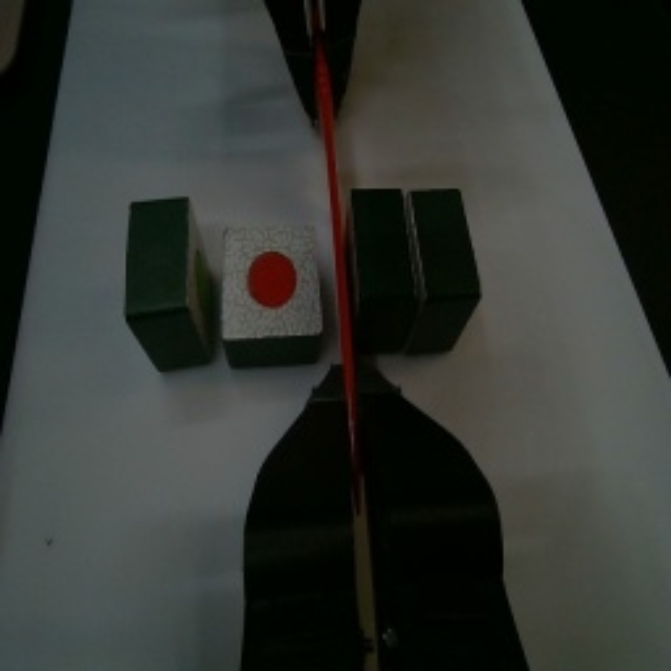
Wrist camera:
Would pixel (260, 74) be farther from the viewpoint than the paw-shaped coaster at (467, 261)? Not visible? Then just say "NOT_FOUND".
NOT_FOUND
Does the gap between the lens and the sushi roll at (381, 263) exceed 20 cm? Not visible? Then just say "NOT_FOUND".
no
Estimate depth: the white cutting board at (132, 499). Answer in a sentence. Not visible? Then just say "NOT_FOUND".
Its depth is about 13.1 cm.
